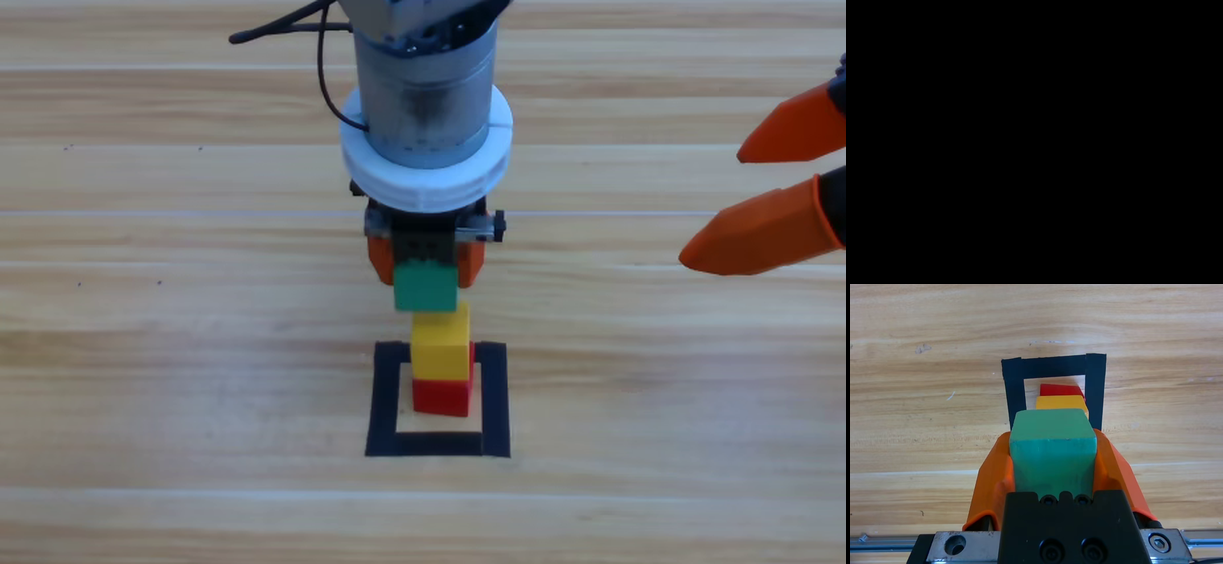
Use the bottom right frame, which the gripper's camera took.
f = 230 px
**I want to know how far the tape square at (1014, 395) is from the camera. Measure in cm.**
Approximately 24.2 cm.

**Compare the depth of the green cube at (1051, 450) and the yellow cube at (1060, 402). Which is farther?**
Looks like the yellow cube.

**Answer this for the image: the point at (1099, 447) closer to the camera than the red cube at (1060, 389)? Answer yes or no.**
yes

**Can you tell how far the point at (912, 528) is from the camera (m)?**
Maybe 0.331 m.

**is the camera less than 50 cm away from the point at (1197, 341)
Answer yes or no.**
yes

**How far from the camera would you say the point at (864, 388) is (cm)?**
Approximately 24.4 cm.

